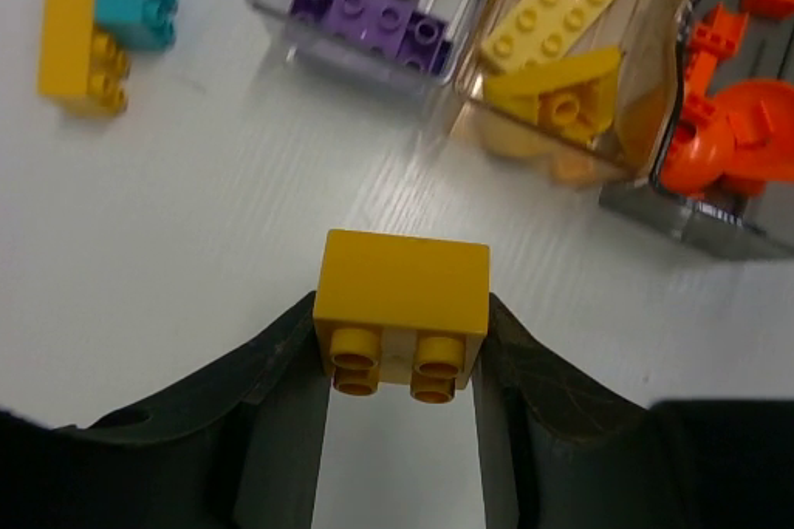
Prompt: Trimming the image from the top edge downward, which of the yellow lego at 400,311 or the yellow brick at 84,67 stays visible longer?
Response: the yellow lego

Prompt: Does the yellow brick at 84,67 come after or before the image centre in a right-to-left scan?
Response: after

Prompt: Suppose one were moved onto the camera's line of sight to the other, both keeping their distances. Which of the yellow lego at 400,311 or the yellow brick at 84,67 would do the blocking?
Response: the yellow lego

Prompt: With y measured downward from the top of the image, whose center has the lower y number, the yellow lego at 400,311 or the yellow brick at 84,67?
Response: the yellow brick

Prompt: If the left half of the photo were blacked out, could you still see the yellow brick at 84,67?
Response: no

